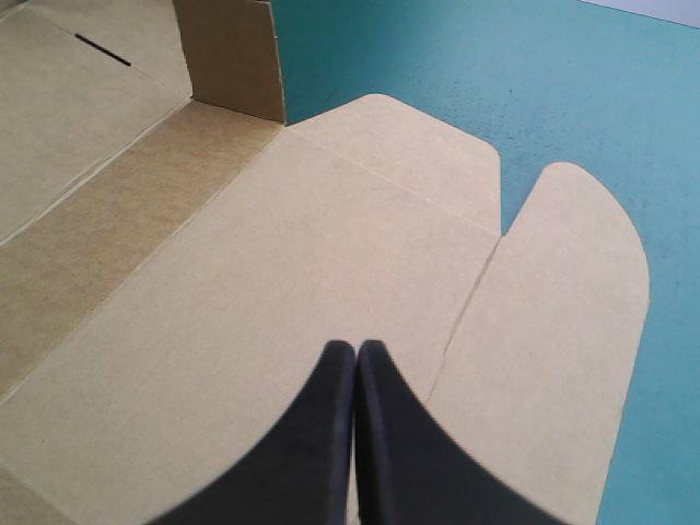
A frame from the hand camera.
Q: camera to the point at (138, 264) distance pls
A: 33 centimetres
Q: Given the flat lid panel at pixel (275, 284) and the point at (158, 466), return the one closer to the camera.
A: the point at (158, 466)
Q: What is the distance between the camera and the point at (155, 410)?
A: 27 centimetres
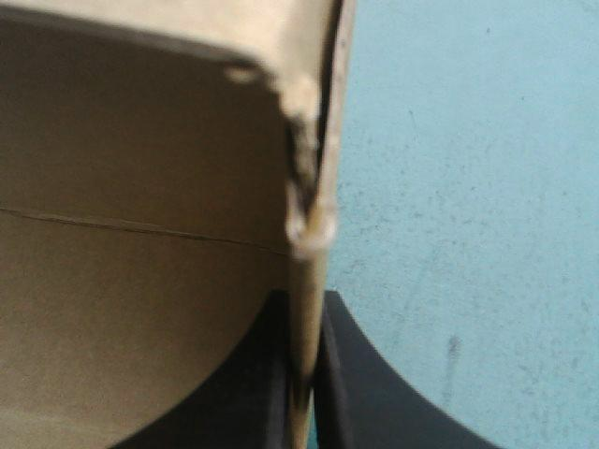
Q: camera to the point at (581, 166) distance pls
A: 30 centimetres
Q: Given the point at (370, 68) and the point at (565, 404), return the one closer to the camera.
A: the point at (565, 404)
Q: What is the distance between the camera and the point at (533, 272)?
A: 27 centimetres
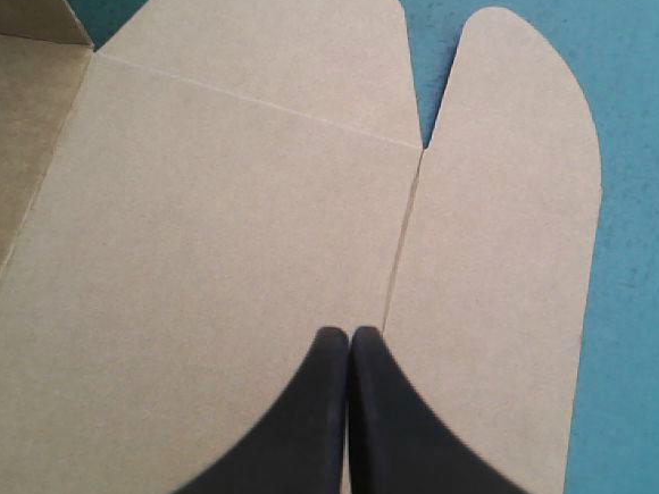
Q: camera to the point at (361, 208) distance pls
A: 30 centimetres
Q: What is the distance between the camera and the lid panel at pixel (208, 225)?
A: 30 centimetres
